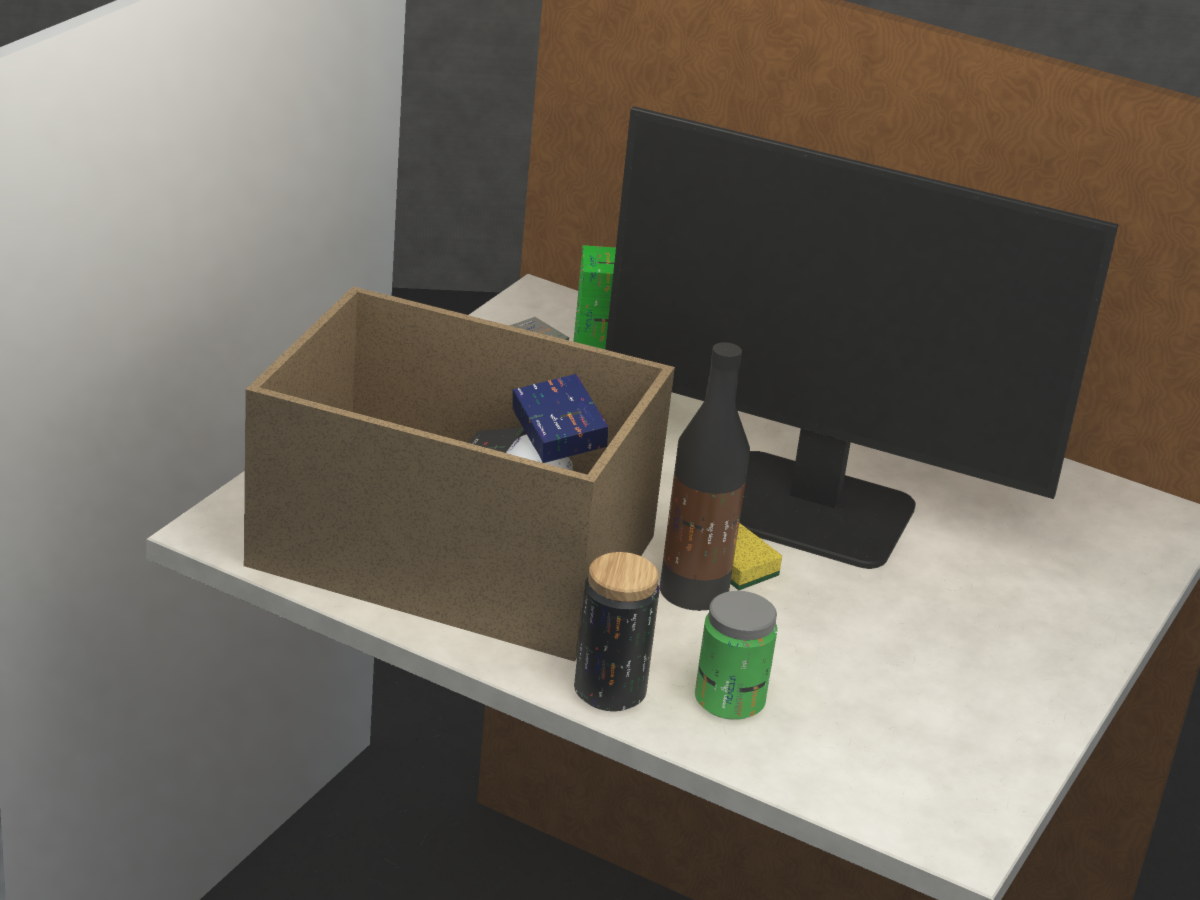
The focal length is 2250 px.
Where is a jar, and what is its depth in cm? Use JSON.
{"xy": [736, 655], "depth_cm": 222.2}
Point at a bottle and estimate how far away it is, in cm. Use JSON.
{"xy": [707, 492], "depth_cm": 234.9}
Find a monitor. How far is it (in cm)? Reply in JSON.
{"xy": [855, 319], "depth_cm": 247.5}
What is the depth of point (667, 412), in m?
2.45
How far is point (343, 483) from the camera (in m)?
2.32
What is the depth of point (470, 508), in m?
2.28
